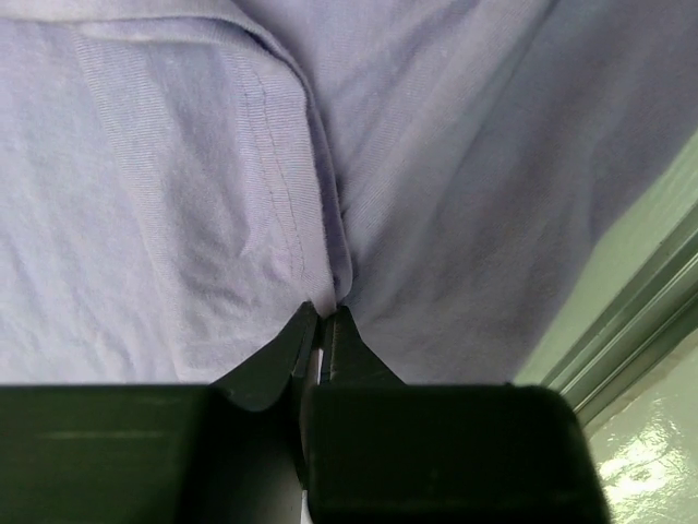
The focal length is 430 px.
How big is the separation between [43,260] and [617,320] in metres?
0.213

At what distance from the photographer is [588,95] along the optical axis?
0.364ft

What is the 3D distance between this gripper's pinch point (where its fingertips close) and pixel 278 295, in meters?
0.019

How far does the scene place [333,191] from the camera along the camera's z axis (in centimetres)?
13.2

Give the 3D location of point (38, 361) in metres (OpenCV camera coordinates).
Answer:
(-0.142, 0.045, 0.199)

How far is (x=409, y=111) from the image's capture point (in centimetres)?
11.9

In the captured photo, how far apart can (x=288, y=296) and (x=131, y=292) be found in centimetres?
6.5

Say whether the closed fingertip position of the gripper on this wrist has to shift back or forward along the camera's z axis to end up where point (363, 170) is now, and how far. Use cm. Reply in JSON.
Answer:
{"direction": "back", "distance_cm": 2.0}

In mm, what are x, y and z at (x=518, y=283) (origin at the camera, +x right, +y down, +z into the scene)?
(59, 6, 141)

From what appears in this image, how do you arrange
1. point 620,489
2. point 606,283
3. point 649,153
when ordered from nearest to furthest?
point 649,153 → point 606,283 → point 620,489

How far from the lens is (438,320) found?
154mm

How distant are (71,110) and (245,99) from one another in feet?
0.197

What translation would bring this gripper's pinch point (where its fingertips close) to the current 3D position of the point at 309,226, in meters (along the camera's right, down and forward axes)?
(-0.005, -0.029, -0.011)

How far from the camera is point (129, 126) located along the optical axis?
0.431ft

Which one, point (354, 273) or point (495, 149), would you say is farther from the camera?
point (354, 273)

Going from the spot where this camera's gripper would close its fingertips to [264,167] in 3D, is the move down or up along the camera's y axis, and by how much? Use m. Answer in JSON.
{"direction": "up", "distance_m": 0.047}

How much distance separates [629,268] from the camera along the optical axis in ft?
0.436

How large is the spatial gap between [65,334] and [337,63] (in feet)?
0.537

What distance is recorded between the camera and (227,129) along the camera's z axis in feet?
0.421

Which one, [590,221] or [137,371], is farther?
[137,371]

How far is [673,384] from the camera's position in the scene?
0.147 metres

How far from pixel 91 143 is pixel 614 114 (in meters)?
0.157

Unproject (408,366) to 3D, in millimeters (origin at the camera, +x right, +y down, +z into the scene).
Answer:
(26, 39, 166)

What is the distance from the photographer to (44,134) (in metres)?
0.140

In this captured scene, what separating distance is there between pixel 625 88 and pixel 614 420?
119 millimetres

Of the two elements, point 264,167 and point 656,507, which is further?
point 656,507

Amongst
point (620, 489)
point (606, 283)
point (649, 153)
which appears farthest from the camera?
point (620, 489)
